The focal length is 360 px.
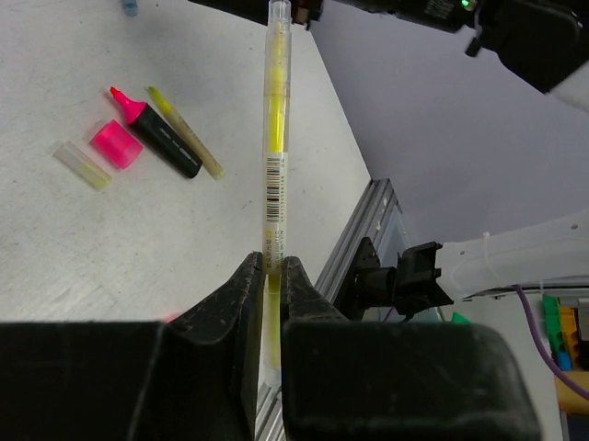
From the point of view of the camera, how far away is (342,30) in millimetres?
632

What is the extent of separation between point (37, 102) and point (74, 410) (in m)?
0.284

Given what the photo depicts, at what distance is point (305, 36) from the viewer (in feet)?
1.904

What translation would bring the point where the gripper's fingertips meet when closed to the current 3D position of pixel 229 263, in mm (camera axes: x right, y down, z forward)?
(-54, 23, 221)

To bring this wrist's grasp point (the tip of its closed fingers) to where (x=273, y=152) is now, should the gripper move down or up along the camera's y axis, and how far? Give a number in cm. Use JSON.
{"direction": "up", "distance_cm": 4.3}

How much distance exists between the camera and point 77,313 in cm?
24.7

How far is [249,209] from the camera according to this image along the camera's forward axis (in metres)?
0.408

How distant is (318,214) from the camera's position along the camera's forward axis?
1.737ft

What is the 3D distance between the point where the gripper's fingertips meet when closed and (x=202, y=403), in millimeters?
95

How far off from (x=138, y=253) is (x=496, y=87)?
61.2cm

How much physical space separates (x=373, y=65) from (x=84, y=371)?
0.706m

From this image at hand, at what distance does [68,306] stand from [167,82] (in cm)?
21.7

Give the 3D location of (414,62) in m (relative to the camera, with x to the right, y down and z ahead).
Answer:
(0.220, -0.279, 0.621)

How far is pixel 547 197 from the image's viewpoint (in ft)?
2.190

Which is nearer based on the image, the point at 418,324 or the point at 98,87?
the point at 418,324

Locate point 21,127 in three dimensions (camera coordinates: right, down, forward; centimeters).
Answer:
(-17.6, -6.4, 23.6)

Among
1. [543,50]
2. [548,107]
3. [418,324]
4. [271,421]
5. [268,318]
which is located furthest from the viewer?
[548,107]

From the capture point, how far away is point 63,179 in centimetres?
25.3

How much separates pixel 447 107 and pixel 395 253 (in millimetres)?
302

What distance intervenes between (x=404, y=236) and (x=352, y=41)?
425 mm

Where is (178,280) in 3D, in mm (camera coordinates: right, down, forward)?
(-96, 50, 317)

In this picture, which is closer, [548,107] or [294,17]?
[294,17]

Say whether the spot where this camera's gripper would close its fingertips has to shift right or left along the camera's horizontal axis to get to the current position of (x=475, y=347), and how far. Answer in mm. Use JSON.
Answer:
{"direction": "right", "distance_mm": 23}

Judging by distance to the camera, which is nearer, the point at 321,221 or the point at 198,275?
the point at 198,275

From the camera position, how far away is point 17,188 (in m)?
0.229

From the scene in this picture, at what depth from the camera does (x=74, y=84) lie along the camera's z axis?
0.268 meters

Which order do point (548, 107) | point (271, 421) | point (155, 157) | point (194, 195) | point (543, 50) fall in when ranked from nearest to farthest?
1. point (543, 50)
2. point (155, 157)
3. point (194, 195)
4. point (271, 421)
5. point (548, 107)
